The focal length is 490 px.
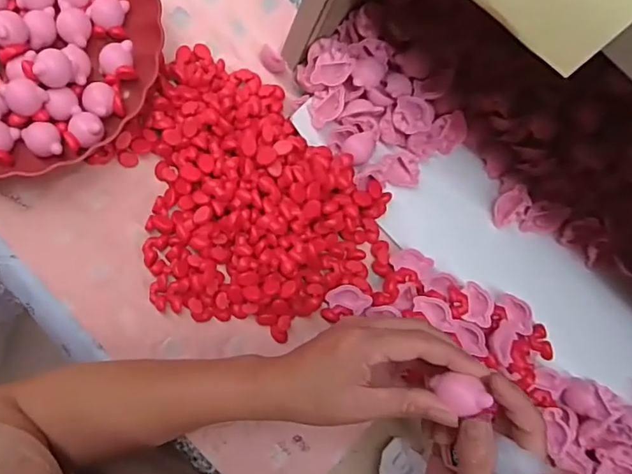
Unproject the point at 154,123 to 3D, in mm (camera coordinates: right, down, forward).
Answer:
(-137, -97, 400)

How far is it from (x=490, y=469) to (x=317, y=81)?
0.32 metres

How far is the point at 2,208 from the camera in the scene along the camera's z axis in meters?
0.37

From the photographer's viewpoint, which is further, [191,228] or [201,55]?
[201,55]

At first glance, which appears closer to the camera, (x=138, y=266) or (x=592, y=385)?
(x=138, y=266)

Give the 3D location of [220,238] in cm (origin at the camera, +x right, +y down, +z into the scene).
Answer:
(-8.3, 0.1, 41.1)

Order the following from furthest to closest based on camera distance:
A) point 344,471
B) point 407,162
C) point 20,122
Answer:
point 407,162 > point 344,471 > point 20,122

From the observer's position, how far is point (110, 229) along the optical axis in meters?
0.40

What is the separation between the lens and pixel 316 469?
406 mm

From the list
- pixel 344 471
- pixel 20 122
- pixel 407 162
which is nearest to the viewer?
pixel 20 122

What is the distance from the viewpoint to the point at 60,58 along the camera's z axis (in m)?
0.37

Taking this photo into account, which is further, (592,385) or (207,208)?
(592,385)

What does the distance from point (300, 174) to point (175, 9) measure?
0.676 feet

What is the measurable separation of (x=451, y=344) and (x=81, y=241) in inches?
11.58

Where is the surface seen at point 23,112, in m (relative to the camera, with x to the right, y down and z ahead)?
(-0.238, -0.103, 0.364)

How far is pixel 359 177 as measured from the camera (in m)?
0.45

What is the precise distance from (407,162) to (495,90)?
3.95 inches

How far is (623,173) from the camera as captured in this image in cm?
49.3

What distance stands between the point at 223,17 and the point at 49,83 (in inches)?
7.00

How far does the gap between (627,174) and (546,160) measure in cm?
7.2

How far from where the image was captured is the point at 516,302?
18.18 inches

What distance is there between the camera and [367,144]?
448 millimetres

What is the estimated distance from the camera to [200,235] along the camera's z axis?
39.5 centimetres
